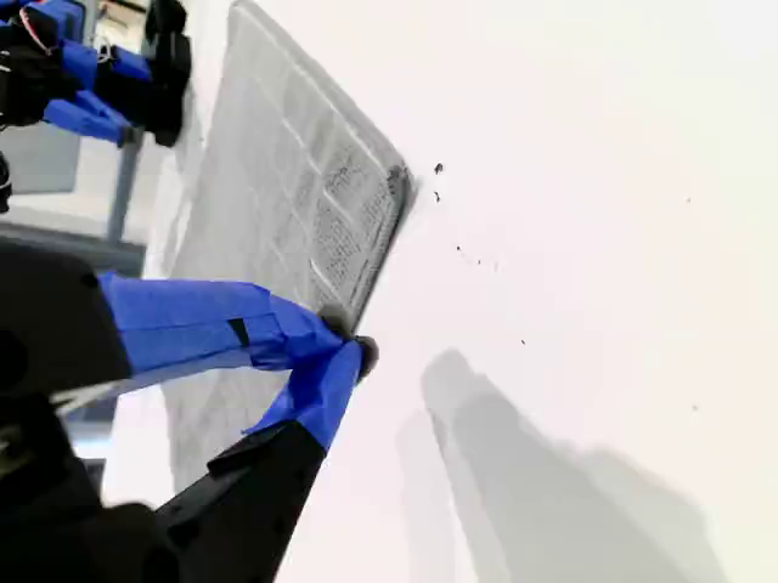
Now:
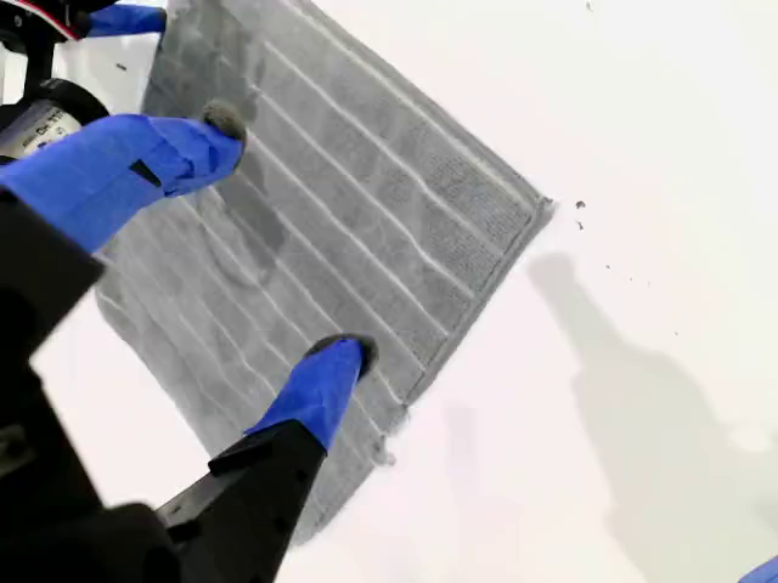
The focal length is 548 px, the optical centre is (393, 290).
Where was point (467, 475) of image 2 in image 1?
[320, 568]
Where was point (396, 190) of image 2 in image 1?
[307, 194]
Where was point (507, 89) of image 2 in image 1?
[388, 50]
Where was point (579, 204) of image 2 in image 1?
[437, 168]
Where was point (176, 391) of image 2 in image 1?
[172, 443]
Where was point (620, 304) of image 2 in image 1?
[469, 301]
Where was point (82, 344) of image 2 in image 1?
[142, 395]
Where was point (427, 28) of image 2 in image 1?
[339, 13]
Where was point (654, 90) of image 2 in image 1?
out of view
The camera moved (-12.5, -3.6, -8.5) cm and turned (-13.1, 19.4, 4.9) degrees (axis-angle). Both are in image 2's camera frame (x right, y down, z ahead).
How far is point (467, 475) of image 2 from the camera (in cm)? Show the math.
Match in image 1: (320, 568)
Lens distortion: small
Corrected for the turn = (320, 568) rotated by (13.1, -19.4, -4.9) degrees = (150, 456)
Parallax in x = 150 - 467 = -317 px
Pixels from centre = 150 - 393 = -243 px
Depth = (focal length * move right - pixels from centre * move ahead) / parallax = (548 * (-12.5) - (-243) * (-8.5)) / (-317) = (-6850 - 2065.5) / (-317) = -8915.5 / (-317) = 28.1 cm
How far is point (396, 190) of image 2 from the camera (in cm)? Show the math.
Match in image 1: (307, 194)
Lens distortion: small
Corrected for the turn = (307, 194) rotated by (13.1, -19.4, -4.9) degrees = (65, 52)
Parallax in x = 65 - 396 = -331 px
Pixels from centre = 65 - 393 = -328 px
Depth = (focal length * move right - pixels from centre * move ahead) / parallax = (548 * (-12.5) - (-328) * (-8.5)) / (-331) = (-6850 - 2788) / (-331) = -9638 / (-331) = 29.1 cm
